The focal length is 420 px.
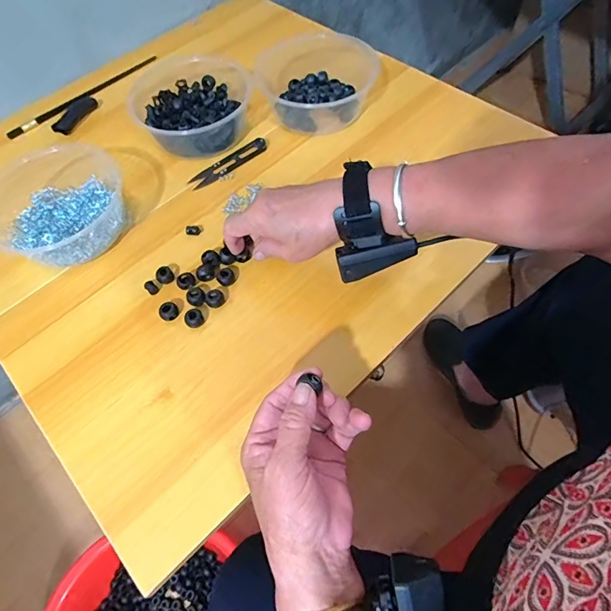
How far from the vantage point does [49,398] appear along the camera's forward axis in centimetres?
35.1

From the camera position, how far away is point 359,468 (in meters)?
0.766

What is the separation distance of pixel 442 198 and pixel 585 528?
0.210 m

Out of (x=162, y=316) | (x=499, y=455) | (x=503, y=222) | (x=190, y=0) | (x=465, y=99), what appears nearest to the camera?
(x=503, y=222)

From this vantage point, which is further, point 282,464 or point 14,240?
point 14,240

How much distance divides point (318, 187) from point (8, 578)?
937mm

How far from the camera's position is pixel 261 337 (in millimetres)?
381

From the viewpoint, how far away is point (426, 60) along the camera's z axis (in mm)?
1082

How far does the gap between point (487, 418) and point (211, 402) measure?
0.584 meters

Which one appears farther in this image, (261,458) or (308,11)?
(308,11)

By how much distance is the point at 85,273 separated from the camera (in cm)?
41.4

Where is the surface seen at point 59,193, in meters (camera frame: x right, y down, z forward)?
(-0.269, -0.123, 0.451)

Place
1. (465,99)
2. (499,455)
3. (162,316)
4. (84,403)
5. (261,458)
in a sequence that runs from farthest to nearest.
(499,455) > (465,99) > (162,316) > (84,403) > (261,458)

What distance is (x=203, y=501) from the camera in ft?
1.015

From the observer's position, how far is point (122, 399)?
1.149ft

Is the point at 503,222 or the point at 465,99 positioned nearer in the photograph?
the point at 503,222

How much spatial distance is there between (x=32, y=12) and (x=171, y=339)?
1.551 feet

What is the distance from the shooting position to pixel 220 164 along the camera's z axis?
1.574ft

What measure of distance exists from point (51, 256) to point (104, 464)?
20.7 cm

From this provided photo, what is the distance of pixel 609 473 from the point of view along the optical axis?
0.776ft

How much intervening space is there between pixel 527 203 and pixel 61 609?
2.669ft

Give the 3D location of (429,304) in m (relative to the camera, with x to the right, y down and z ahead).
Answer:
(0.110, -0.001, 0.378)

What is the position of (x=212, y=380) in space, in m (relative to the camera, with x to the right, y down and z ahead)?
(-0.081, 0.065, 0.362)
